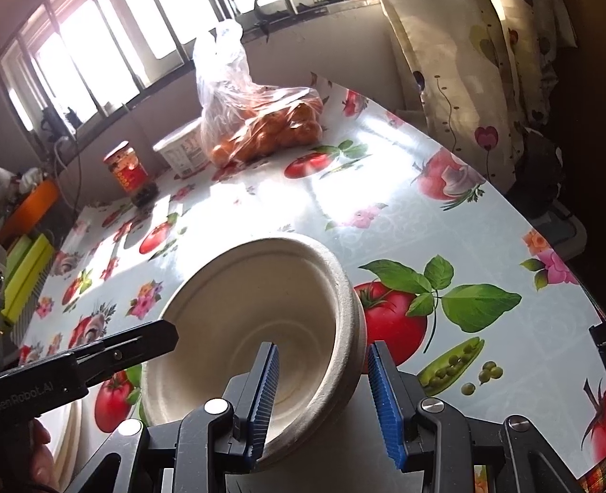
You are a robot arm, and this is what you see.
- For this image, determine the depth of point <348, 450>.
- 13 cm
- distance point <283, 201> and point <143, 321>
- 20 cm
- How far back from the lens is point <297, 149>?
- 43 cm
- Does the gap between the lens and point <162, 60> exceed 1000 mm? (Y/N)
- N
